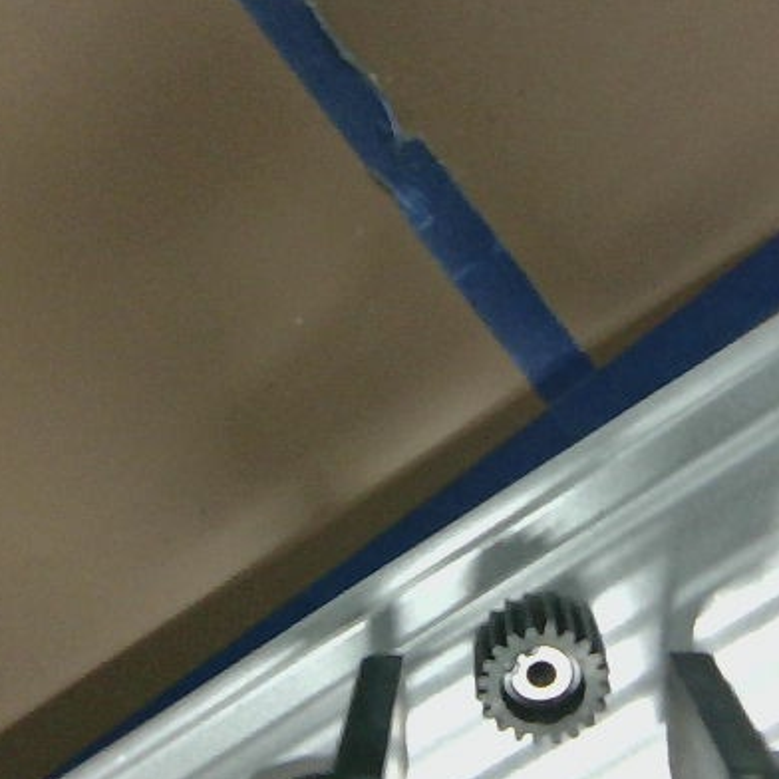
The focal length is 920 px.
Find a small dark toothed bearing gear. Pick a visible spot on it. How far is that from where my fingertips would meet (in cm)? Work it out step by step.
Where the fingertips would meet: at (535, 708), depth ≈ 16.0 cm
Small dark toothed bearing gear: at (539, 648), depth ≈ 14.5 cm
Forward = object depth - fingertip depth = 14.5 - 16.0 = -1.5 cm
Right of the fingertips ≈ 0.0 cm
Down from the fingertips ≈ -1.5 cm
Total distance = sqrt(forward^2 + right^2 + down^2) = sqrt((-1.5)^2 + 0.0^2 + (-1.5)^2) = 2.1 cm
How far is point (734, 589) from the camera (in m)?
0.154
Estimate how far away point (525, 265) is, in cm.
14.7
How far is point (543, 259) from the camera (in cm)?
14.7
